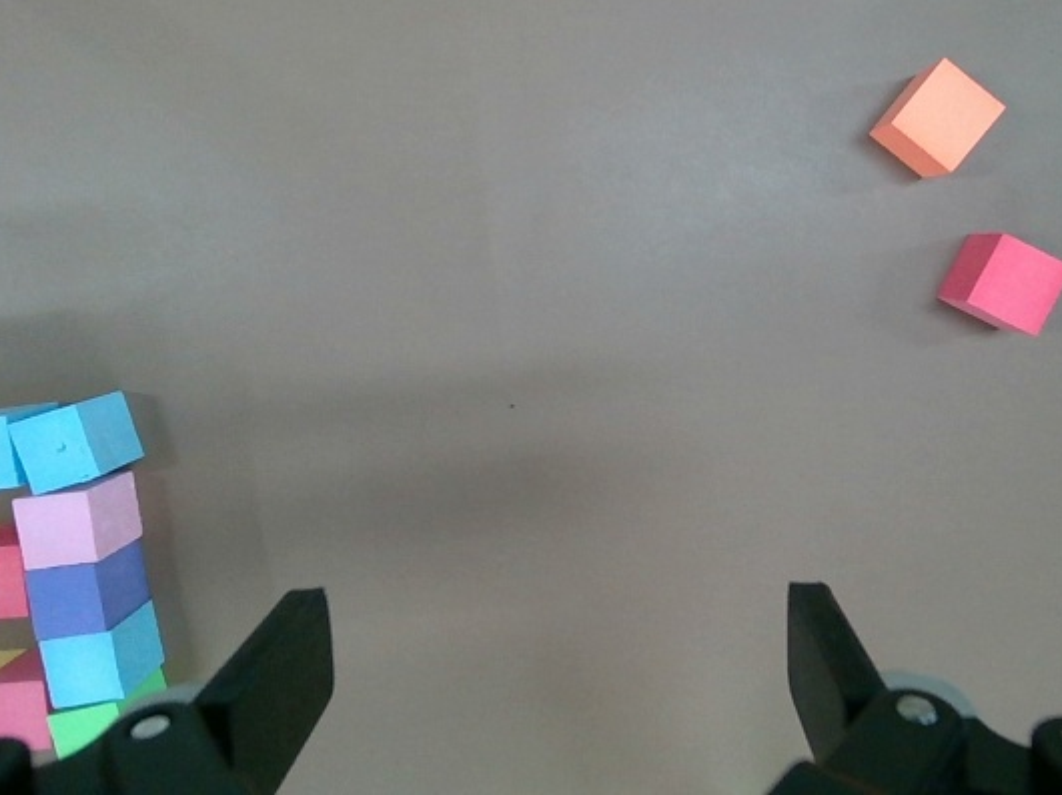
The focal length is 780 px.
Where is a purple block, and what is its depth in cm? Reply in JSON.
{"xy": [75, 599], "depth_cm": 62.9}
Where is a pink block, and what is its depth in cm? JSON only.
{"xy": [1004, 283], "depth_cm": 59.3}
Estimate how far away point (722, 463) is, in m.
0.669
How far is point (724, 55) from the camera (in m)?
0.638
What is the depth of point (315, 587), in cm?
68.8
